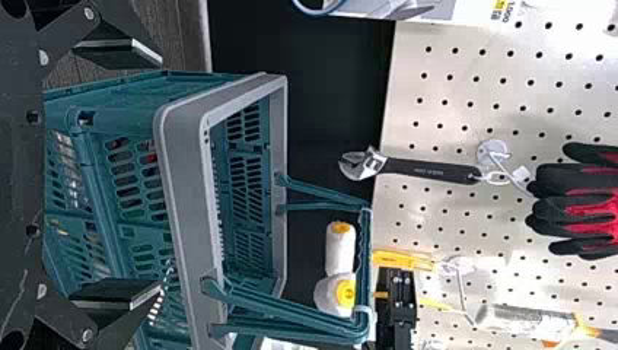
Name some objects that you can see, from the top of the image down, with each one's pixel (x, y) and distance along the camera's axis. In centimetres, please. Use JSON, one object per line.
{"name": "white pegboard hook", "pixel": [494, 152], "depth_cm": 38.1}
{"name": "black red glove", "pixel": [577, 203], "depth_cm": 28.3}
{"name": "teal plastic basket", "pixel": [107, 216], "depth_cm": 21.9}
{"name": "white bottle", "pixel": [340, 248], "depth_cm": 45.0}
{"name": "yellow tool", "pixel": [416, 261], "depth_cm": 45.6}
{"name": "white bottle", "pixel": [334, 295], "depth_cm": 38.7}
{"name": "yellow tool", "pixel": [427, 302], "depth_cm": 48.7}

